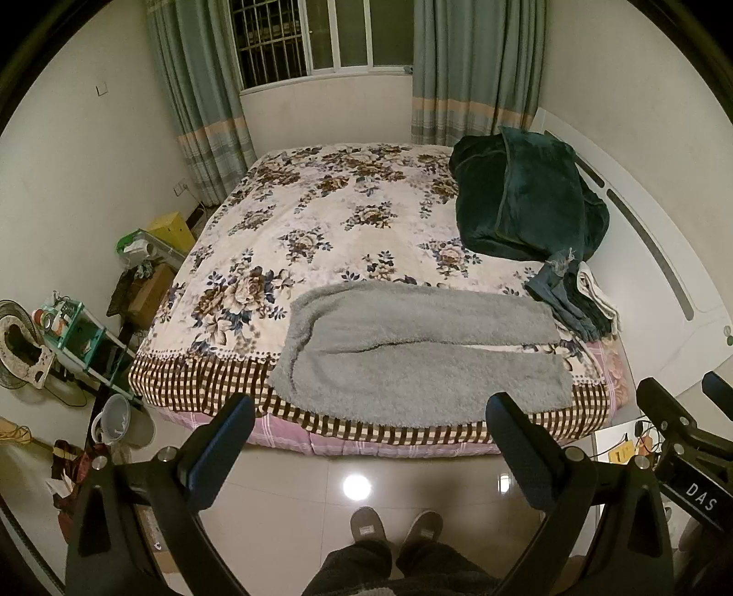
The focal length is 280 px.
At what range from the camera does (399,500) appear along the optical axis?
0.900 meters

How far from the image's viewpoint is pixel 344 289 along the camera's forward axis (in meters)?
0.920

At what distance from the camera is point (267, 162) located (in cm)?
156.0

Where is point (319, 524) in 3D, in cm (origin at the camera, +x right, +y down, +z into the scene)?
(-19.6, 84.2, 84.6)

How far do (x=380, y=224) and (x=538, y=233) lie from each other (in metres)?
0.631

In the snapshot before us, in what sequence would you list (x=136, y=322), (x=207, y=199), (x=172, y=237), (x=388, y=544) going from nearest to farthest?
(x=388, y=544)
(x=136, y=322)
(x=172, y=237)
(x=207, y=199)

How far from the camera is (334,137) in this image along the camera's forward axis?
178.4 centimetres

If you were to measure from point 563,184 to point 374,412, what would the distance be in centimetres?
110.4

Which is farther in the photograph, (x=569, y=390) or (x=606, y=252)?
(x=606, y=252)

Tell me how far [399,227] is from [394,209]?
12.1 centimetres

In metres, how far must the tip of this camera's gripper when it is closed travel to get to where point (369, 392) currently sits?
0.588

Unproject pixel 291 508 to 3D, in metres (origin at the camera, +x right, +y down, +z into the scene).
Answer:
(-0.315, 0.796, 0.884)

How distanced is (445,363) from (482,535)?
2.583ft

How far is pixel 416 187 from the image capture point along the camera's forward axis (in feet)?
4.073

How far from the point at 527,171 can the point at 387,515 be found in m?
1.465

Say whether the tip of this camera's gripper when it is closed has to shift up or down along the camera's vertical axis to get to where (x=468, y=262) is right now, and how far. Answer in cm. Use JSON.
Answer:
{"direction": "up", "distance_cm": 20.9}

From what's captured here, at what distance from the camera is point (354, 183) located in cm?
129.1

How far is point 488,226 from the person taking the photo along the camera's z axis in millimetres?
931

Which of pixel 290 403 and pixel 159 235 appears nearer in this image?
pixel 290 403

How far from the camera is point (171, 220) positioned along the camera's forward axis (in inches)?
59.43

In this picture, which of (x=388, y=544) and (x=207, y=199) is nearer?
(x=388, y=544)

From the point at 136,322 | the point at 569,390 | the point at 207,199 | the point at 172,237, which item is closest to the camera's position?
the point at 569,390

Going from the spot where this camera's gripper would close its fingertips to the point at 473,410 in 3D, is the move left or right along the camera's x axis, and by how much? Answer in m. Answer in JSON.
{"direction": "right", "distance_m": 0.271}

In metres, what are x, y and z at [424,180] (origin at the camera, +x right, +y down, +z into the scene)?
(0.276, -0.649, 1.274)

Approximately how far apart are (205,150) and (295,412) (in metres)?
2.144

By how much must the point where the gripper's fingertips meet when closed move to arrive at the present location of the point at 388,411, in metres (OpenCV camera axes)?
(0.049, 0.217, 0.534)

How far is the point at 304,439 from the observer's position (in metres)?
0.686
